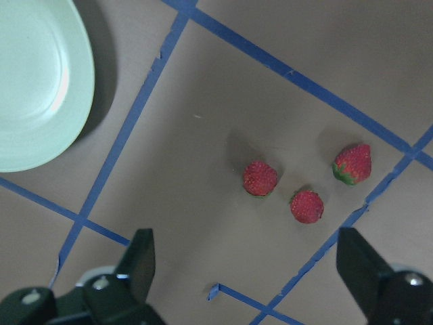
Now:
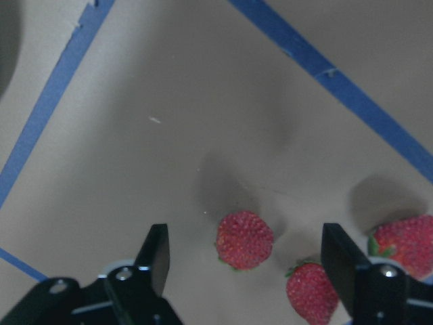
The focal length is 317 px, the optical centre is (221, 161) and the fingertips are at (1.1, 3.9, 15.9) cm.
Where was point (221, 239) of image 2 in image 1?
[246, 178]
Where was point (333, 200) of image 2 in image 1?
[308, 146]
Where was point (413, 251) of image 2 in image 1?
[355, 162]
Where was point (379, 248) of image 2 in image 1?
[337, 167]
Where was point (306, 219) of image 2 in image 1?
[294, 160]
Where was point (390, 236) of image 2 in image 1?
[342, 158]
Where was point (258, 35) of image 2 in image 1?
[250, 59]
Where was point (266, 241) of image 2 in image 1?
[273, 174]
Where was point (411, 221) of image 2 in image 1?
[353, 148]
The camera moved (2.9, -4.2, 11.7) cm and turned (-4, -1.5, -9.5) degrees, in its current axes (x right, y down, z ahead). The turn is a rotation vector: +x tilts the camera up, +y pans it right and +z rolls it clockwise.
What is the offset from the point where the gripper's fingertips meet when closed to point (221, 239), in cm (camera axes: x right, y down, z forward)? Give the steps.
Match in image 1: (246, 178)
Lens distortion: small
Corrected for the turn = (246, 178) rotated by (4, 1.5, 9.5) degrees = (253, 161)
Shift in y = 161 - 239 = -78 px
Pixels from centre = 161 - 161 = 0 px
Depth = (focal length · move down - pixels from centre · move ahead) / shift = (317 · (-4.2) - 0 · 11.7) / (-78) = (-1331.4 - 0) / (-78) = -1331.4 / (-78) = 17.1 cm
Right of the camera = (x - centre x) · depth / focal length = (221 - 221) · 17.1 / 317 = 0.0 cm
Down from the camera = (y - centre y) · depth / focal length = (239 - 161) · 17.1 / 317 = 4.2 cm
Offset = (right, down, depth) - fingertips = (0.0, 4.2, 17.1) - (1.1, 3.9, 15.9) = (-1.1, 0.3, 1.2) cm
Would the fingertips close on that exact spot? maybe
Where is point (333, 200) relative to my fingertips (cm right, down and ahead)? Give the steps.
Match in image 1: (308, 146)
Lens distortion: small
Corrected for the turn = (308, 146) rotated by (4, 1.5, 9.5) degrees = (320, 139)
Shift in y = 139 - 200 = -61 px
Pixels from centre = 139 - 161 = -22 px
Depth = (focal length · move down - pixels from centre · move ahead) / shift = (317 · (-4.2) - (-22) · 11.7) / (-61) = (-1331.4 - (-257.4)) / (-61) = -1074 / (-61) = 17.6 cm
Right of the camera = (x - centre x) · depth / focal length = (333 - 221) · 17.6 / 317 = 6.2 cm
Down from the camera = (y - centre y) · depth / focal length = (200 - 161) · 17.6 / 317 = 2.2 cm
Offset = (right, down, depth) - fingertips = (6.2, 2.2, 17.6) - (1.1, 3.9, 15.9) = (5.1, -1.7, 1.7) cm
Would the fingertips close on that exact spot? no
